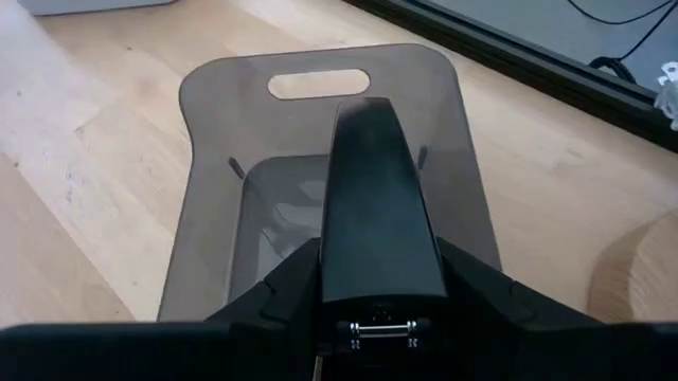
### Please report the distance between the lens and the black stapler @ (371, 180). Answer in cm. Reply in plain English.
The scene depth at the black stapler @ (371, 180) is 10.6 cm.

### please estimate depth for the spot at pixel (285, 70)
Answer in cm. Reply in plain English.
The distance from the camera to the spot at pixel (285, 70) is 18.2 cm.

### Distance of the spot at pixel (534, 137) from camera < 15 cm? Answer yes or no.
No

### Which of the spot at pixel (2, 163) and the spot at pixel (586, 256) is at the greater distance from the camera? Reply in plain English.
Of the spot at pixel (2, 163) and the spot at pixel (586, 256), the camera is farther from the spot at pixel (2, 163).

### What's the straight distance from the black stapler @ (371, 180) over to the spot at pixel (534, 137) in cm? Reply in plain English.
Measured in 3D, the distance from the black stapler @ (371, 180) to the spot at pixel (534, 137) is 18.4 cm.

